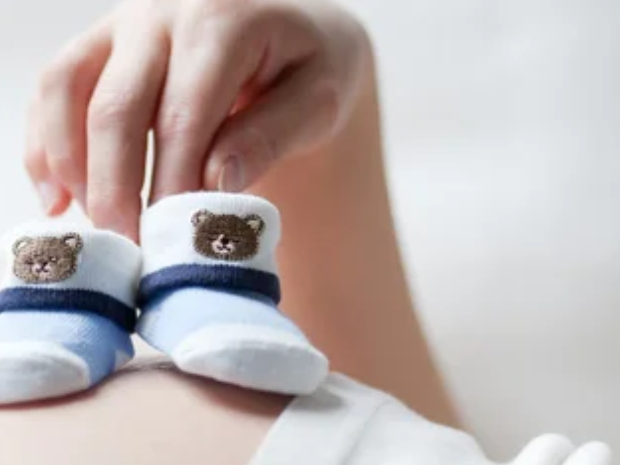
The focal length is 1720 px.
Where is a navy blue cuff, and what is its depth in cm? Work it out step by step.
Pixel: (66, 303)
Endpoints: (0, 295), (134, 310)
Apparent span = √((134 − 0)² + (310 − 295)²) = 135 px
Actual span ≈ 5.2 cm
Depth = focal length × actual span / apparent span = 1720 × 5.2 / 135 = 66.3 cm
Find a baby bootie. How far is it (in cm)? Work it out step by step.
Pixel: (221, 293)
Endpoints: (167, 197), (277, 392)
Apparent span = √((277 − 167)² + (392 − 197)²) = 224 px
Actual span ≈ 8.5 cm
Depth = focal length × actual span / apparent span = 1720 × 8.5 / 224 = 65.3 cm
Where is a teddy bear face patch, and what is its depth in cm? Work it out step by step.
Pixel: (227, 235)
Endpoints: (195, 233), (259, 237)
Apparent span = √((259 − 195)² + (237 − 233)²) = 64 px
Actual span ≈ 2.5 cm
Depth = focal length × actual span / apparent span = 1720 × 2.5 / 64 = 67.2 cm
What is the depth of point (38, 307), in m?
0.658
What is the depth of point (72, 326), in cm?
64.5
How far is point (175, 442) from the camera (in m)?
0.602
